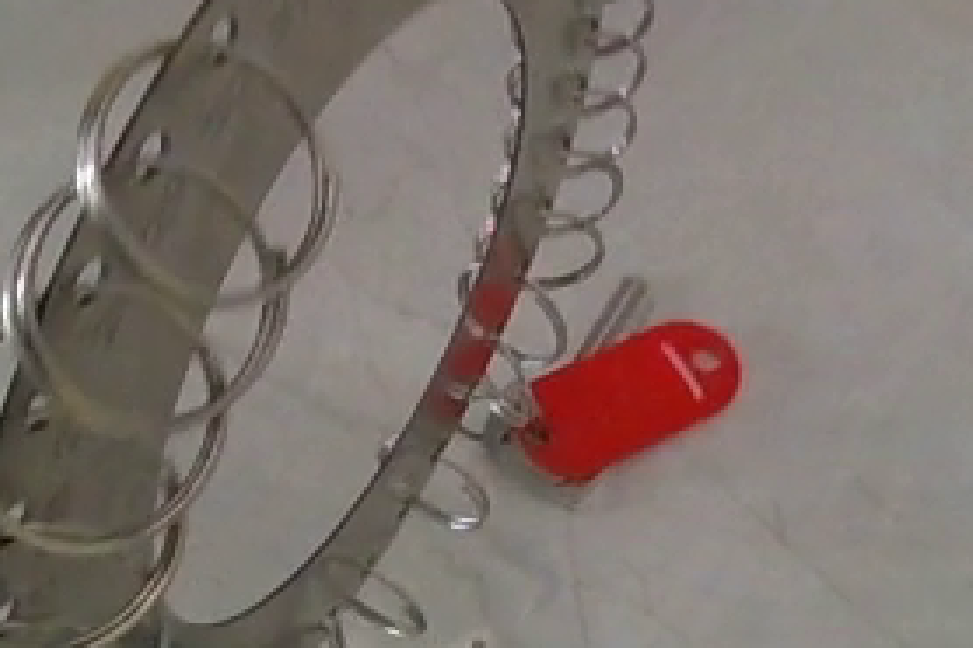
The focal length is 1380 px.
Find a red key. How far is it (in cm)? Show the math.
Location: (659, 383)
Opposite edges: (524, 451), (728, 343)
Apparent span = sqrt((728 - 524)**2 + (451 - 343)**2) = 231 px
True span ~ 4.5 cm
Distance from the camera = focal length * true span / apparent span = 1380 * 4.5 / 231 = 26.9 cm
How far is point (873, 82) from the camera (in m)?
0.313
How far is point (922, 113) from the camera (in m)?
0.307
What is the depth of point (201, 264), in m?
0.120
